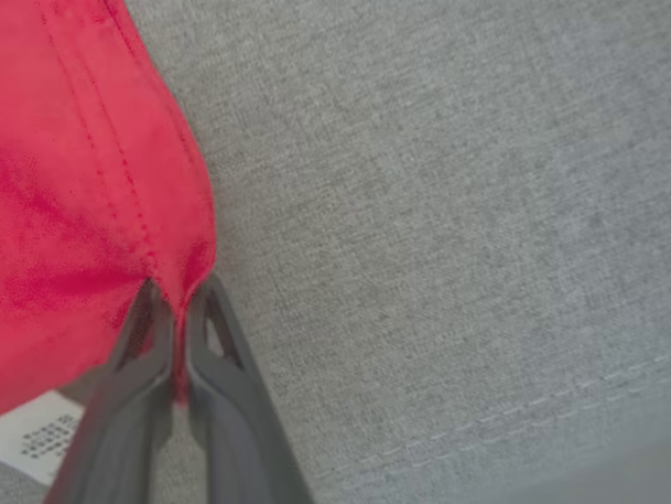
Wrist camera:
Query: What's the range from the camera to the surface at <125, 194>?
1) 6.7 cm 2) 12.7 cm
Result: 2
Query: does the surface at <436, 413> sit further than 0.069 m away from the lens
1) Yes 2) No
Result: 1
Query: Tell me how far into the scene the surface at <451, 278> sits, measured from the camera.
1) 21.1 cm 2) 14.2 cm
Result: 2
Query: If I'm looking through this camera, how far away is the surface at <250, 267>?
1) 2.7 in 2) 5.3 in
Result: 2
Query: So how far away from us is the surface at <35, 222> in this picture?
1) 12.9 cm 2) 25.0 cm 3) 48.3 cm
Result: 1
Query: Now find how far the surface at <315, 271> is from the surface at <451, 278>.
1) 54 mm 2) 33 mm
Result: 2
